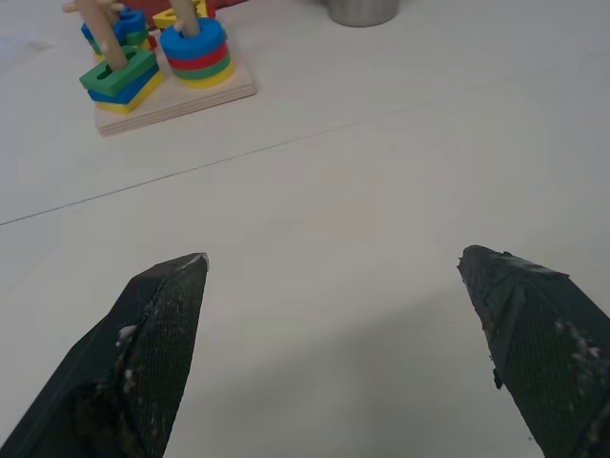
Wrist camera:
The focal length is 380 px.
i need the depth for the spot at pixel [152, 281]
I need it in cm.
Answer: 7.5 centimetres.
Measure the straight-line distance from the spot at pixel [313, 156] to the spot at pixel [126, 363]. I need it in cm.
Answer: 21.8 centimetres.
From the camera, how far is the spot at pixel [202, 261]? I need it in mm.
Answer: 99 millimetres.
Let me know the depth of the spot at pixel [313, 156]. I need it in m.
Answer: 0.263 metres.
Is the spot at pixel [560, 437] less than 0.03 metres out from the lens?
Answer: No.
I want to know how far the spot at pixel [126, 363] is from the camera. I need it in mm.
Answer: 60 millimetres.
